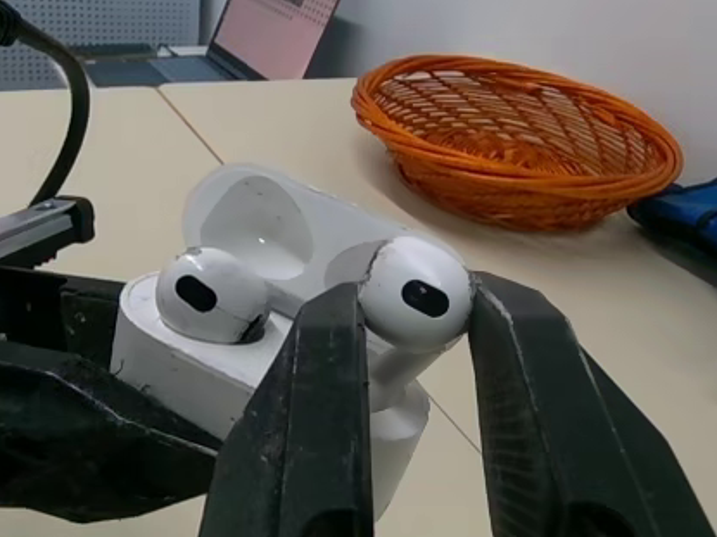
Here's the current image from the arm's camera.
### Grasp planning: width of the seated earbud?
Best guess: 1.9 centimetres.

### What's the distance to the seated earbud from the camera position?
I'd estimate 11.5 centimetres.

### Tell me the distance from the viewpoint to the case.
11.1 centimetres, roughly.

